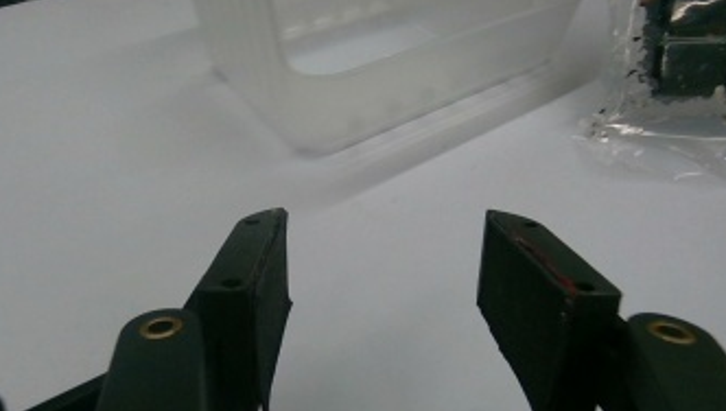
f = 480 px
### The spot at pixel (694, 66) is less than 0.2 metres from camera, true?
no

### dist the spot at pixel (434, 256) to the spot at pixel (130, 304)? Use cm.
Roughly 13 centimetres.

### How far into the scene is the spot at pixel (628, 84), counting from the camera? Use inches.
11 inches or so.

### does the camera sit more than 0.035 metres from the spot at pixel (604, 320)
yes

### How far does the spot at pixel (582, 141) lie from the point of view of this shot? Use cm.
Maybe 28 centimetres.

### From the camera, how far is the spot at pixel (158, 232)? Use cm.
I'd estimate 21 centimetres.

